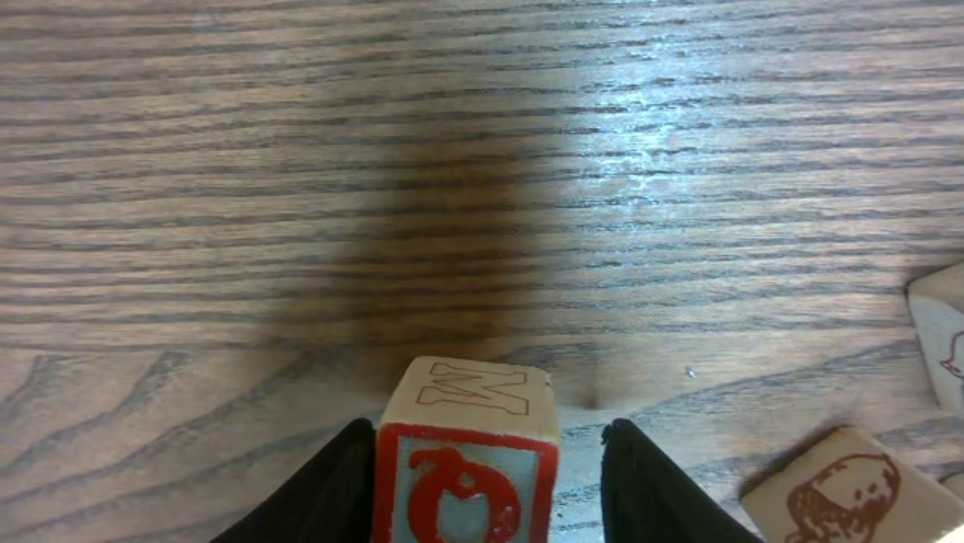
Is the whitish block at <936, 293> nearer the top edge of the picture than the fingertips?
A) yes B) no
A
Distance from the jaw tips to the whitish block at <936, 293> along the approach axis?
1.1 centimetres
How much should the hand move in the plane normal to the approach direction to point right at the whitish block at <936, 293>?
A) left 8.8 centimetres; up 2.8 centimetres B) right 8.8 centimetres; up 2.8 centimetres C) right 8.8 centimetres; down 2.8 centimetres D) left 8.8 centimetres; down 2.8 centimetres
B
